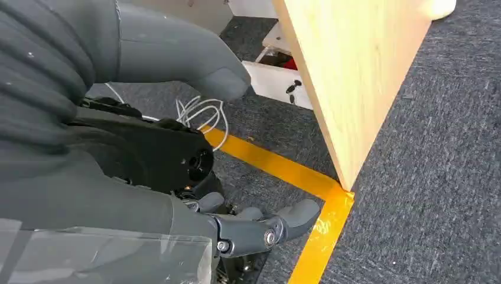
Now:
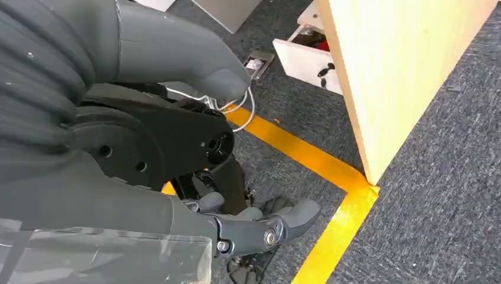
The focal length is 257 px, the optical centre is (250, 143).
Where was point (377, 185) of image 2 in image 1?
[352, 191]
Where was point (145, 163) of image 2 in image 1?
[130, 179]
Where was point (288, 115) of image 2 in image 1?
[261, 132]
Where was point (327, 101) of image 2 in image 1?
[297, 116]
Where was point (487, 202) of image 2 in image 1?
[448, 195]
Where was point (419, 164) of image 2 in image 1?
[387, 167]
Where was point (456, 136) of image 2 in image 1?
[414, 138]
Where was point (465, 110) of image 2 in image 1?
[419, 114]
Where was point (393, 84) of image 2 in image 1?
[355, 94]
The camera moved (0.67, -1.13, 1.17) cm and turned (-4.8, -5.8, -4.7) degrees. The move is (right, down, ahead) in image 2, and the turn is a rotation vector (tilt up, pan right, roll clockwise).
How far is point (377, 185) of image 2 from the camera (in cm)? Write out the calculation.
Match in image 1: (352, 191)
Lens distortion: small
With the camera's turn undone = (352, 191) rotated by (4.8, 5.8, 4.7) degrees = (378, 180)
Shift in y = 180 - 185 = -5 px, too small to triangulate
Estimated depth ≈ 60.5 cm
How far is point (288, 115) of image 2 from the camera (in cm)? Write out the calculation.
Match in image 1: (261, 132)
Lens distortion: small
With the camera's turn undone = (261, 132) rotated by (4.8, 5.8, 4.7) degrees = (289, 112)
Shift in y = 112 - 115 = -3 px, too small to triangulate
Estimated depth ≈ 80.9 cm
